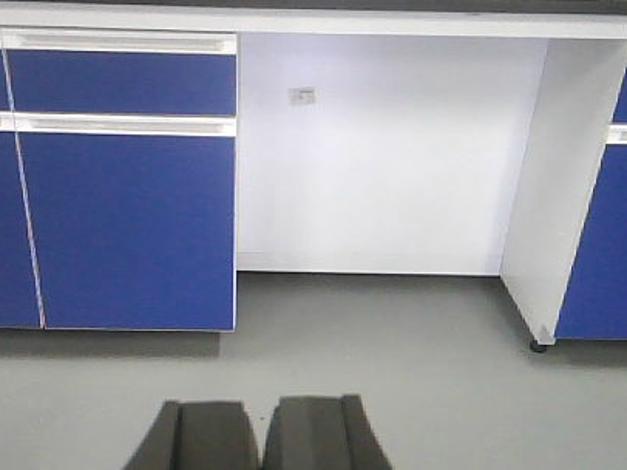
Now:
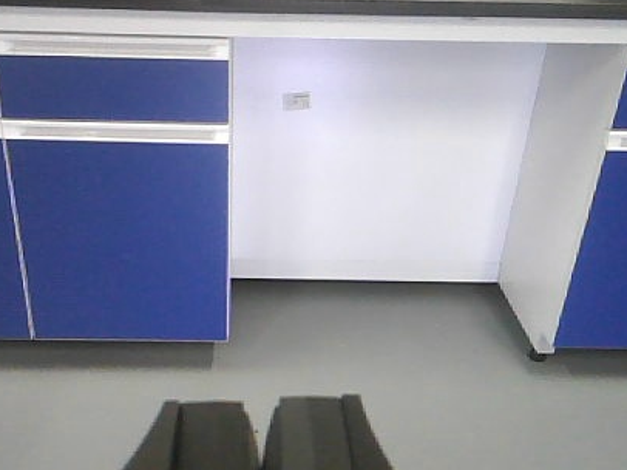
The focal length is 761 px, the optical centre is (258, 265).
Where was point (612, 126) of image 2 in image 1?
[612, 119]
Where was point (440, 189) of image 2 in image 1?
[444, 183]
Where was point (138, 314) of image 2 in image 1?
[146, 304]
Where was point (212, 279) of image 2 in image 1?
[218, 270]
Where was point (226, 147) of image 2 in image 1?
[232, 140]
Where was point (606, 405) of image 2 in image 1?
[605, 395]
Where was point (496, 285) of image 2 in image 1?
[498, 278]
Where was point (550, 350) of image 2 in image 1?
[551, 341]
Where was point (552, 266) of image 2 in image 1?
[553, 259]
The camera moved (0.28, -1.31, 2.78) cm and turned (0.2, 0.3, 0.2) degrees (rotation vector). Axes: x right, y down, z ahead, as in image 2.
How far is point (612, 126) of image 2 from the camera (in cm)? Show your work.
In image 1: (612, 119)
Lens distortion: small
Corrected for the turn = (612, 119) rotated by (-0.2, -0.3, -0.2) degrees = (606, 121)
Disparity in x = 606 - 612 = -6 px, too small to triangulate
Depth by eye ~ 131.4 cm
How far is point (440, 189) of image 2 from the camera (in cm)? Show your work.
In image 1: (444, 183)
Lens distortion: small
Corrected for the turn = (444, 183) rotated by (-0.2, -0.3, -0.2) degrees = (439, 185)
Disparity in y = 185 - 189 = -4 px, too small to triangulate
Depth by eye ~ 174.7 cm
